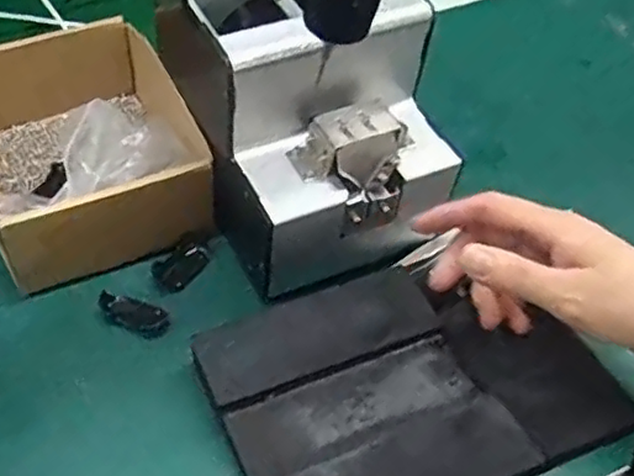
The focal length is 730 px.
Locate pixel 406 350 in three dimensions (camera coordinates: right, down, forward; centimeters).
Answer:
(5.0, 6.5, 42.6)

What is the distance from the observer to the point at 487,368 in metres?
0.445

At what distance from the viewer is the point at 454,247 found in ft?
1.480

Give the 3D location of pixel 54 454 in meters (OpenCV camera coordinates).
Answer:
(-0.144, 0.119, 0.383)

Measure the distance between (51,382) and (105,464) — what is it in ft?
0.195

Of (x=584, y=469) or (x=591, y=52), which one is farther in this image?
(x=591, y=52)

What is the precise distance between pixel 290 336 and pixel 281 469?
77mm

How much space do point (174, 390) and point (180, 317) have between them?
0.175 ft

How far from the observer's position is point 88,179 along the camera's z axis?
1.447ft

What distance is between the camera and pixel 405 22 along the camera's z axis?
1.397 ft

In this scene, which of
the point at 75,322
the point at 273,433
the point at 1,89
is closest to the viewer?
the point at 273,433

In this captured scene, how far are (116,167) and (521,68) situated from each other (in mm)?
379

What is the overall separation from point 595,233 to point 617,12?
1.193 feet

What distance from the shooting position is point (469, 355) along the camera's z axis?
44.6 centimetres

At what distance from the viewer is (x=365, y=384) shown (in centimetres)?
41.3

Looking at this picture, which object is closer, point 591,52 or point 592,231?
point 592,231

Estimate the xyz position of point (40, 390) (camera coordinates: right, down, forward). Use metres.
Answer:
(-0.160, 0.089, 0.403)

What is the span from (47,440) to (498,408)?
24.7 cm

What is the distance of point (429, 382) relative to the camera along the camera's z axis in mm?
416

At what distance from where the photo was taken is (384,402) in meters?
0.406

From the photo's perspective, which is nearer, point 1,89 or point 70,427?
point 70,427

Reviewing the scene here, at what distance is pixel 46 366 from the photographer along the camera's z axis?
0.411m

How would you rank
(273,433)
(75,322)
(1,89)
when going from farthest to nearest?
(1,89)
(75,322)
(273,433)
